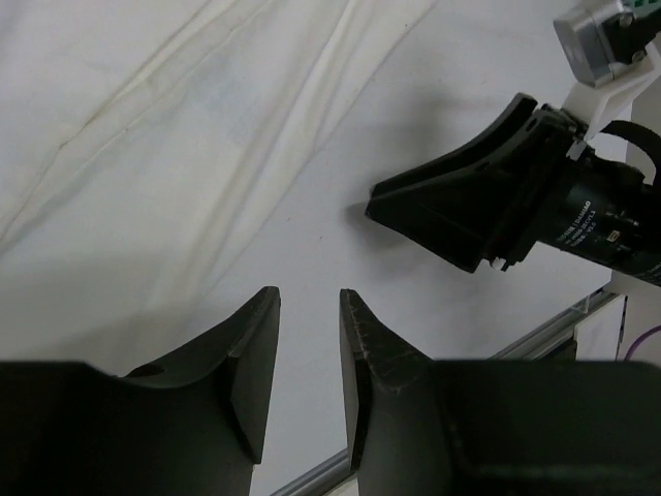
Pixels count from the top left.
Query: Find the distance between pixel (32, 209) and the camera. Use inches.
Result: 7.1 inches
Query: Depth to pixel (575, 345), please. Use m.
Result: 0.609 metres
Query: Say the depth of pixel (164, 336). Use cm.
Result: 22.8 centimetres
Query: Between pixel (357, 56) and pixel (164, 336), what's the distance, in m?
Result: 0.216 metres
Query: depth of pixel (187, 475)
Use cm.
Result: 6.2 centimetres
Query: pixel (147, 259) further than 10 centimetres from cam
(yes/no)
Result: yes
